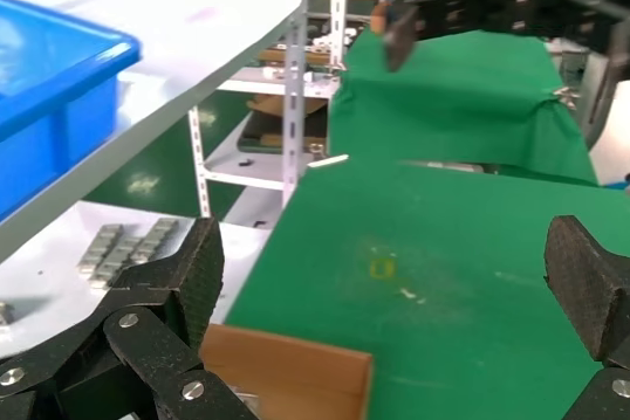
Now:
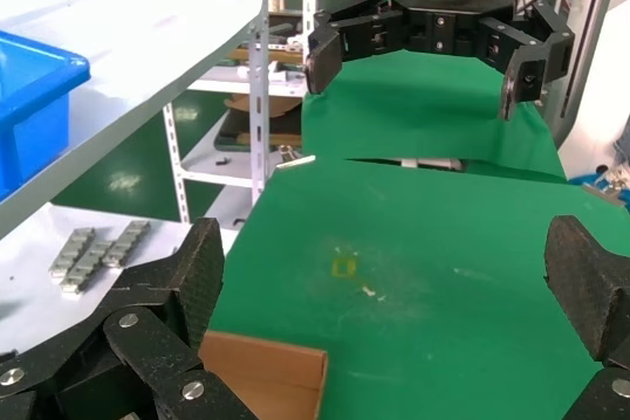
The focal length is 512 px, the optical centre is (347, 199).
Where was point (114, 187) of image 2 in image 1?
[136, 187]
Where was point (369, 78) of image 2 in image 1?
[398, 79]
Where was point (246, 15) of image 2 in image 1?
[286, 7]
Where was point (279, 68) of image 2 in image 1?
[306, 69]
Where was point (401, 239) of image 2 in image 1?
[438, 241]
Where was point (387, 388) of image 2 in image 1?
[431, 396]
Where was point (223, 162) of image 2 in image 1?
[246, 163]
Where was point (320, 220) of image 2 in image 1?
[354, 220]
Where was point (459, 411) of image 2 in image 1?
out of view
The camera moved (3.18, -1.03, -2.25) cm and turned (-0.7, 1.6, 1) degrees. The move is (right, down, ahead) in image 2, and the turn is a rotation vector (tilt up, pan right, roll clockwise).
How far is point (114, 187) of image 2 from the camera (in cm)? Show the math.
In image 1: (136, 187)
Lens distortion: small
Corrected for the turn = (136, 187) rotated by (0.7, -1.6, -1) degrees = (119, 184)
Disparity in x = 119 - 114 = 5 px, too small to triangulate
Depth by eye: about 218.4 cm
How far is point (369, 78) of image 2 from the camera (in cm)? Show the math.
In image 1: (398, 79)
Lens distortion: small
Corrected for the turn = (398, 79) rotated by (0.7, -1.6, -1) degrees = (382, 72)
Disparity in x = 382 - 369 = 13 px
Pixels from centre = 382 - 347 = 35 px
Depth = (focal length * move right - pixels from centre * move ahead) / disparity = (512 * 3.18 - 35 * (-2.25)) / 13 = (1628.16 - (-78.75)) / 13 = 1706.91 / 13 = 131.3 cm
